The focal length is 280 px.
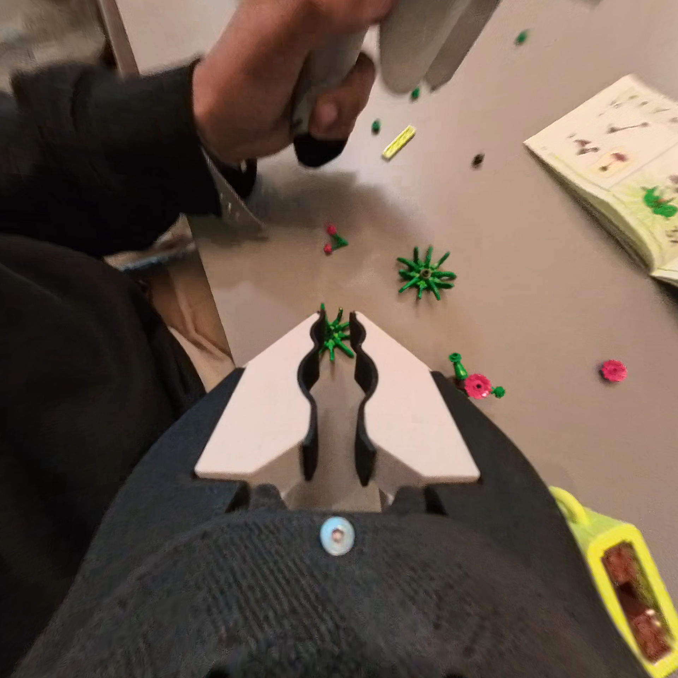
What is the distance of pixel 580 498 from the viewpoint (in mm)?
188

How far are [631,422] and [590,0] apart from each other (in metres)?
0.355

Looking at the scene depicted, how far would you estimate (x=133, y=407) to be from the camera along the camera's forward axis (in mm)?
182

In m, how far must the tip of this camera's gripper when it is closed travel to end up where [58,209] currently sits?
0.225

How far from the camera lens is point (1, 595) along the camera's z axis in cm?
12.2

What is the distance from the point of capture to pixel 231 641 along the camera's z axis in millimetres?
39

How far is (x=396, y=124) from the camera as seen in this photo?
240mm

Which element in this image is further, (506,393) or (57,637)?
(506,393)

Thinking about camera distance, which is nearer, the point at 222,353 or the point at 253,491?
the point at 253,491

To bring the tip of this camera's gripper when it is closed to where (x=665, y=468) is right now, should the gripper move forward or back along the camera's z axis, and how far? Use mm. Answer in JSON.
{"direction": "forward", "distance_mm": 35}

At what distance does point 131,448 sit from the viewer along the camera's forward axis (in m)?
0.172

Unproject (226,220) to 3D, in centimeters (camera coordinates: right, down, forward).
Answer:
(-9.1, -9.6, 23.0)

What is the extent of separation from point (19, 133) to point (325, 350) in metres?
0.241

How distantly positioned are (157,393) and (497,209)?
28.9 centimetres

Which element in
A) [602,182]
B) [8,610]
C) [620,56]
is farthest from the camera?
[620,56]

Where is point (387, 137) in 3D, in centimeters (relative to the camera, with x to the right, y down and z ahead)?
(4.1, -16.9, 23.9)

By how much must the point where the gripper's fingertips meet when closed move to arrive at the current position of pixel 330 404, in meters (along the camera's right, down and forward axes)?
(-0.006, 0.062, 0.055)

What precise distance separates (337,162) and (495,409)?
229 mm

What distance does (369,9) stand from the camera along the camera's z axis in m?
0.113

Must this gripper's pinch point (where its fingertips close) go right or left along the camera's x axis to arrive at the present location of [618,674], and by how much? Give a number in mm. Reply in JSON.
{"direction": "right", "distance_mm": 38}

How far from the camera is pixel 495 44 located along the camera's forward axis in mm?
246

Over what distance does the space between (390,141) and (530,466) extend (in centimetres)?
26.0

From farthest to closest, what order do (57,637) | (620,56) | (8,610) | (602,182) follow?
(620,56) > (602,182) > (8,610) > (57,637)

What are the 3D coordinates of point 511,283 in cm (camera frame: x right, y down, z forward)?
(12.9, -4.2, 21.3)

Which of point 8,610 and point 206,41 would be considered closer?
point 8,610

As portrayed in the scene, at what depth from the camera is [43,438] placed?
0.485ft

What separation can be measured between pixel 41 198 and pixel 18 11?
6.584 feet
